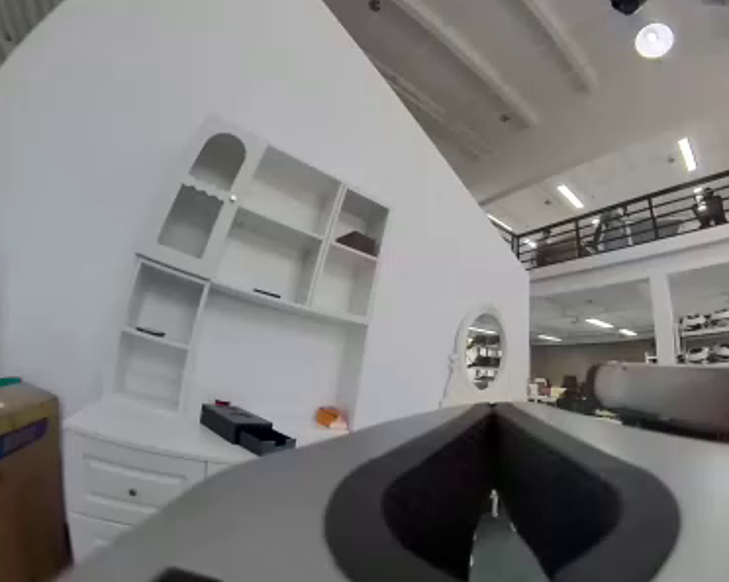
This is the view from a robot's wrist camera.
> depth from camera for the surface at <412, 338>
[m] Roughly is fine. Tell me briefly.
That's 1.7 metres.
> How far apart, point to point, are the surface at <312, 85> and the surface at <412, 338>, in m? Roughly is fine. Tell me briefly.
Best guess: 1.7 metres.
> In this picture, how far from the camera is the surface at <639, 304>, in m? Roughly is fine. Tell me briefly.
The camera is 3.6 metres from the surface at <639, 304>.
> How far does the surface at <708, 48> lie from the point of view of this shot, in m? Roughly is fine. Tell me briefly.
Roughly 1.5 metres.
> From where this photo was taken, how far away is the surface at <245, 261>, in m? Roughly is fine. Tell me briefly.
1.4 metres or so.
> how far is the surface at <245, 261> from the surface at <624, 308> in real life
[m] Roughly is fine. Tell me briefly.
approx 5.7 metres
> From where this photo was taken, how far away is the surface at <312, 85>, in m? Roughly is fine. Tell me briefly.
I'd say 1.7 metres.
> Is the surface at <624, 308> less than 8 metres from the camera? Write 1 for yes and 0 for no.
1
